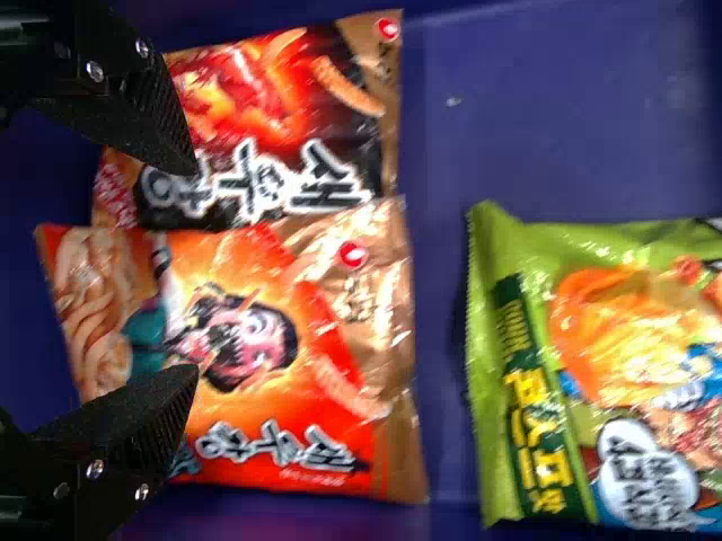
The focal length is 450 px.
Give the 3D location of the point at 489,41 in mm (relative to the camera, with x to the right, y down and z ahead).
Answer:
(76, -142, 274)

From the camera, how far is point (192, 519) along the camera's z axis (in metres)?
0.249

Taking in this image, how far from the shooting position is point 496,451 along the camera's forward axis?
8.62 inches

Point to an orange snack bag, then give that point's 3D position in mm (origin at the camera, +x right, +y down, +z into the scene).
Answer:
(282,337), at (-43, 36, 230)

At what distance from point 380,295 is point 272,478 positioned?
127 mm

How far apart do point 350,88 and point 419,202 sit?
7.9 cm

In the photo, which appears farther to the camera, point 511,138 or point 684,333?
point 511,138

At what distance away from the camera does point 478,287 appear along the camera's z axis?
24.4cm

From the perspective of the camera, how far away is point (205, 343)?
23.5 cm

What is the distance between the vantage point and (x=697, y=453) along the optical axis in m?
0.181

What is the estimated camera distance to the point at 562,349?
0.664 feet

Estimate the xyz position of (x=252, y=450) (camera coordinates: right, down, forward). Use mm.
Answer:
(-64, 103, 248)

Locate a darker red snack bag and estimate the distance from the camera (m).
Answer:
(265, 135), 0.255 m

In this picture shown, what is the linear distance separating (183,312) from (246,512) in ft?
0.397

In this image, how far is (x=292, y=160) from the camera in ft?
0.827

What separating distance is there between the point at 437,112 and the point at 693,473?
227 mm

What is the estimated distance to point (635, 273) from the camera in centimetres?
20.8

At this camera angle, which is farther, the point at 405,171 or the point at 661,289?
the point at 405,171

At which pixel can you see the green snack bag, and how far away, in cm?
(598,372), 19.6 cm
